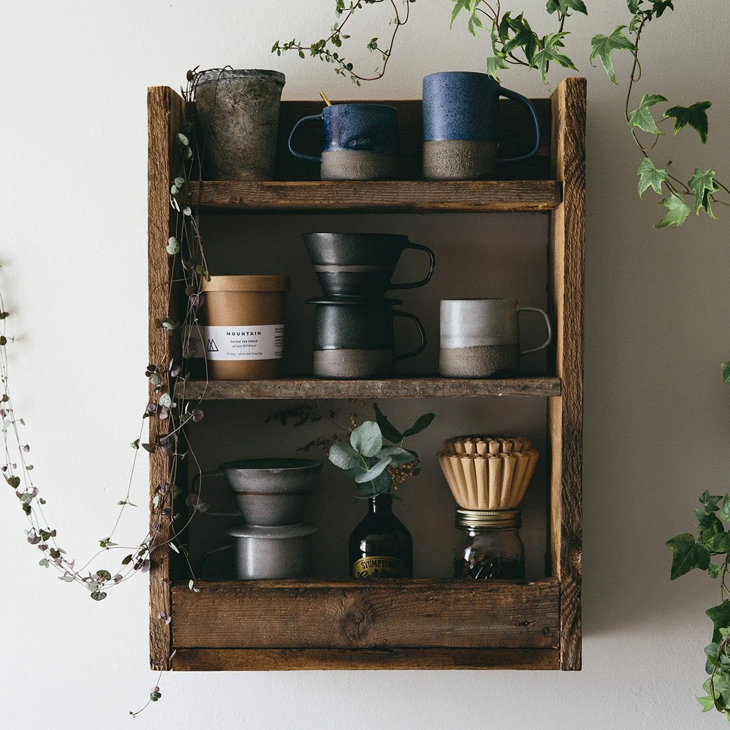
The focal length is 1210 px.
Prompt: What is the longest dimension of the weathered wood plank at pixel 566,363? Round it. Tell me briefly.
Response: Judging from the image, the weathered wood plank at pixel 566,363 is about 0.6 metres long.

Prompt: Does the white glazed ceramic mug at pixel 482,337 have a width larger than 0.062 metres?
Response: Yep

